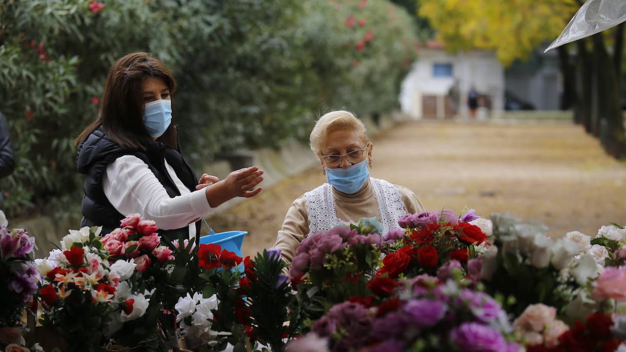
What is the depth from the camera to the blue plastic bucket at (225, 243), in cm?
789.8
